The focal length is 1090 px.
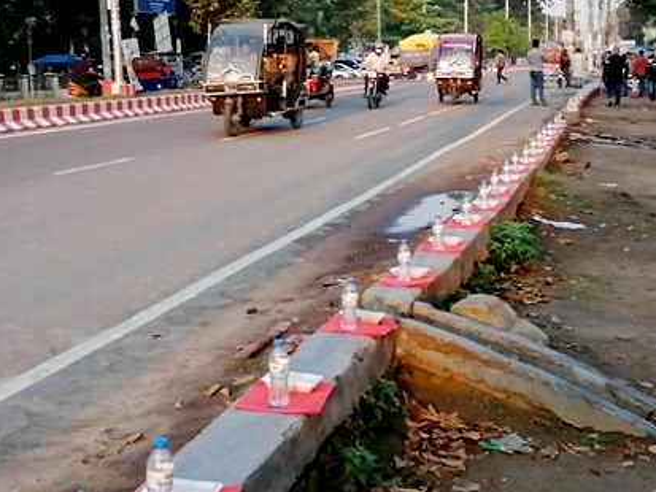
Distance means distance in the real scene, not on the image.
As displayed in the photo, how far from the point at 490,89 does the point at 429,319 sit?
43149 mm

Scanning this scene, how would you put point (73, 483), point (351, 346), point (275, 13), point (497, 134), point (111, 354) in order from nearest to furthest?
point (73, 483) → point (351, 346) → point (111, 354) → point (497, 134) → point (275, 13)

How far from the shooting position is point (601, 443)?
4952mm

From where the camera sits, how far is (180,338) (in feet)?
20.4

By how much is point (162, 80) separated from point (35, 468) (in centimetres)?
4515

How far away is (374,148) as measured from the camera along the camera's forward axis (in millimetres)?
18762

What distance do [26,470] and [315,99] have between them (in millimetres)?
30364

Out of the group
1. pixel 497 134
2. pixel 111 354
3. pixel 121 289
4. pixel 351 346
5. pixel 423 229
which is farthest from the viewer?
pixel 497 134

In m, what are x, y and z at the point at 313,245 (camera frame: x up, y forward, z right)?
(0.01, 9.41, -0.12)

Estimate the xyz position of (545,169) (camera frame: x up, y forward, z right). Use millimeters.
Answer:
(1045, 14912, 2947)

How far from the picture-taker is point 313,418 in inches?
158

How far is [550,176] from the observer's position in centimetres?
1446

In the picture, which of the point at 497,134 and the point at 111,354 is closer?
the point at 111,354

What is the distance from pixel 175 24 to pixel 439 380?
54587 mm

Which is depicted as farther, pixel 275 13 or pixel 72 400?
pixel 275 13

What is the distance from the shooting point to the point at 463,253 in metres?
7.24

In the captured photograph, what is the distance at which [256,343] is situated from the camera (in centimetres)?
614

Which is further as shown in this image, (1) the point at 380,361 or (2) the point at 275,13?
(2) the point at 275,13

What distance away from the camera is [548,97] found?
129 ft

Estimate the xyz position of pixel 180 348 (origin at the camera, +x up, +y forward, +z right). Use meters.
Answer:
(-0.57, 6.03, -0.83)

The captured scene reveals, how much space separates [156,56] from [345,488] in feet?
152

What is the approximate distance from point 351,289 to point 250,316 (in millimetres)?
1779

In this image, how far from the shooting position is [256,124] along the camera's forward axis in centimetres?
2568
